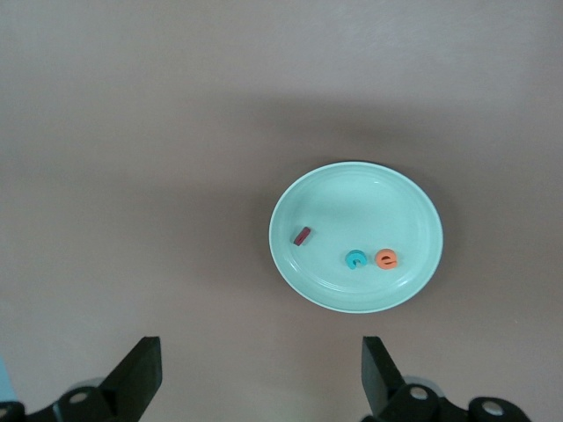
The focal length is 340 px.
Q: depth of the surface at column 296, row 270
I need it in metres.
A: Around 0.438 metres
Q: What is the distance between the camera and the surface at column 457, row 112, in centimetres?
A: Around 34.3 centimetres
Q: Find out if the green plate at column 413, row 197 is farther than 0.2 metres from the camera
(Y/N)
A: Y
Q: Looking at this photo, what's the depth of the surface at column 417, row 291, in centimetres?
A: Around 39.9 centimetres
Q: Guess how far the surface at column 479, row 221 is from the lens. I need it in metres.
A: Around 0.381 metres
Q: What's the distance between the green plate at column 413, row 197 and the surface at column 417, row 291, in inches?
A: Around 4.5 inches
